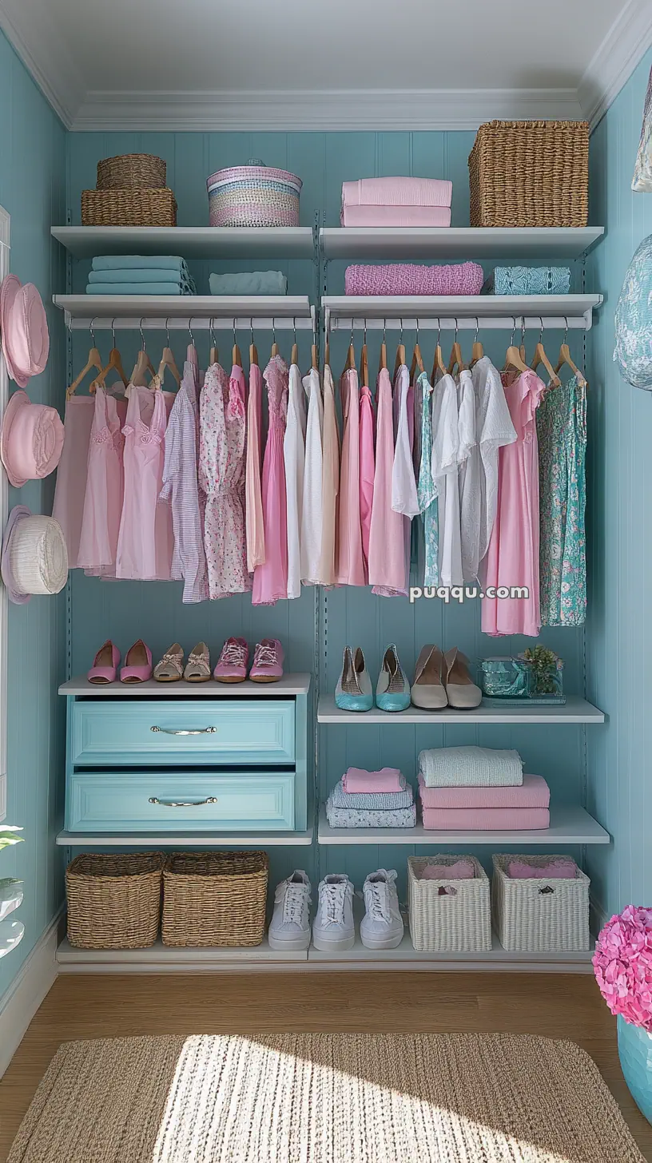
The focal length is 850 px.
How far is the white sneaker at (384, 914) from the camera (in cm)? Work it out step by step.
Opposite edges: (382, 868), (381, 949)
True span across the line of sight ≈ 26.4 cm
Apparent span = sqrt((382 - 381)^2 + (949 - 868)^2) = 81 px
Depth = focal length * true span / apparent span = 850 * 26.4 / 81 = 277.0 cm
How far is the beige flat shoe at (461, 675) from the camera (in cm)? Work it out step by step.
Opposite edges: (456, 648), (467, 710)
True span across the line of sight ≈ 21.7 cm
Apparent span = sqrt((467 - 456)^2 + (710 - 648)^2) = 63 px
Depth = focal length * true span / apparent span = 850 * 21.7 / 63 = 292.8 cm
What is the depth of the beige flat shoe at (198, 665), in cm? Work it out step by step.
Opposite edges: (199, 642), (199, 683)
True span across the line of sight ≈ 13.9 cm
Apparent span = 683 - 642 = 41 px
Depth = focal length * true span / apparent span = 850 * 13.9 / 41 = 288.2 cm
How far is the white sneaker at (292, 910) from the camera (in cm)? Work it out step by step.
Opposite edges: (296, 869), (295, 951)
True span across the line of sight ≈ 26.9 cm
Apparent span = sqrt((296 - 295)^2 + (951 - 869)^2) = 82 px
Depth = focal length * true span / apparent span = 850 * 26.9 / 82 = 278.8 cm
